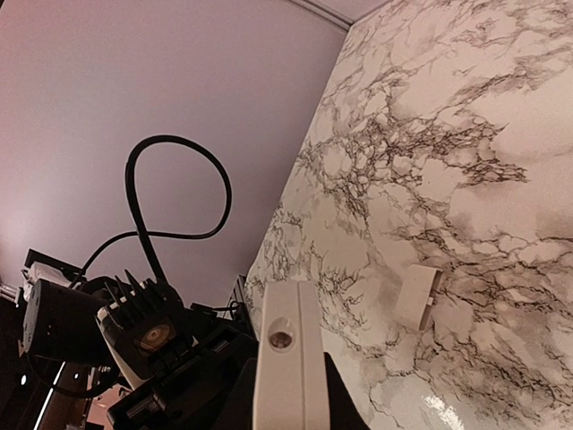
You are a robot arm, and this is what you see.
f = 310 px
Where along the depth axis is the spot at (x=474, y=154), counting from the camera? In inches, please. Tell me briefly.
Close to 9.1 inches.
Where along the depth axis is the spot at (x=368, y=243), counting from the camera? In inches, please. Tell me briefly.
Close to 13.6 inches.
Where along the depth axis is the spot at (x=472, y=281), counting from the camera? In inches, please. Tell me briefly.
Close to 7.9 inches.
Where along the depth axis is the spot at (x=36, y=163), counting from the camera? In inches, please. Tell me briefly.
Close to 23.7 inches.
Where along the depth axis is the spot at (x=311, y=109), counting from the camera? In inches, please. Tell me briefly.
Close to 29.0 inches.
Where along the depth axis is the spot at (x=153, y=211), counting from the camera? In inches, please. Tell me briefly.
Close to 27.8 inches.
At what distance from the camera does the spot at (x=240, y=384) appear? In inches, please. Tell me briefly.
About 3.0 inches.
